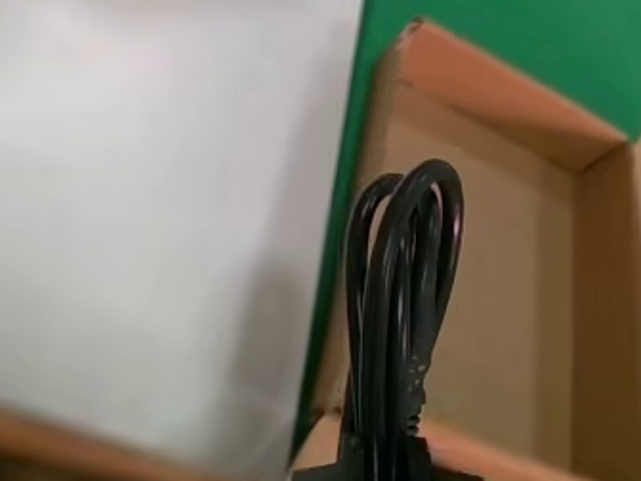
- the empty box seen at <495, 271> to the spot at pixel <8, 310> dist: 0.281m.
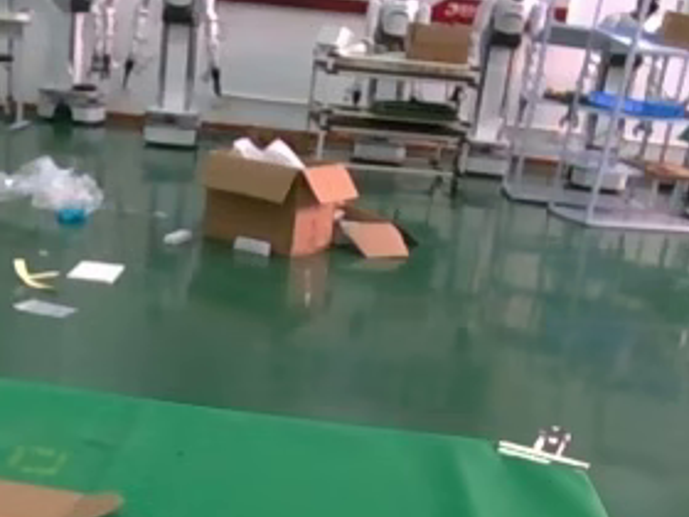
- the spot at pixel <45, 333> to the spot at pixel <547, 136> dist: 4.506m.
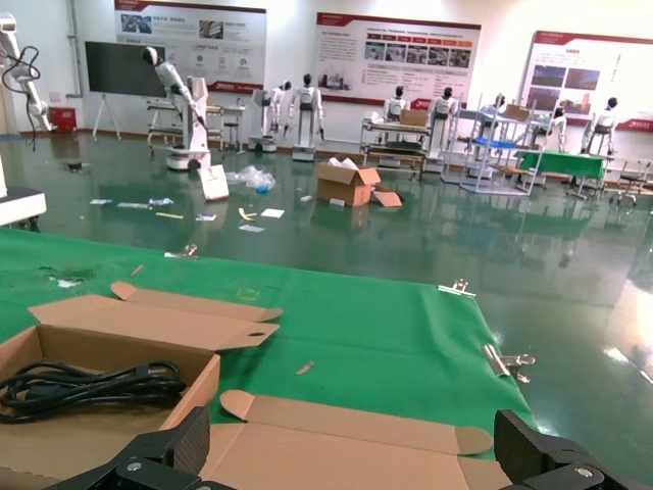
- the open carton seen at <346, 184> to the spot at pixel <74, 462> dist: 4.303m.
